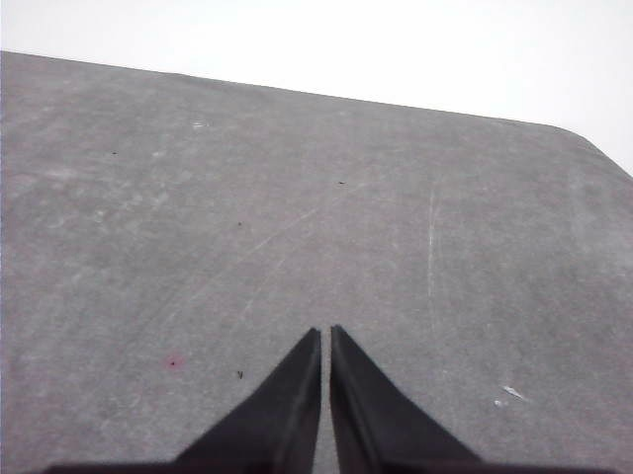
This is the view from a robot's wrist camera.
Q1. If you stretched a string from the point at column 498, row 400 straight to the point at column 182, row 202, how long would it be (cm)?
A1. Somewhere around 28 centimetres.

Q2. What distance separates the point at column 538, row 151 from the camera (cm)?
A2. I'd say 60 centimetres.

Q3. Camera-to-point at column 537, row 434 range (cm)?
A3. 24 centimetres from the camera.

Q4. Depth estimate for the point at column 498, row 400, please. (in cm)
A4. Close to 25 centimetres.

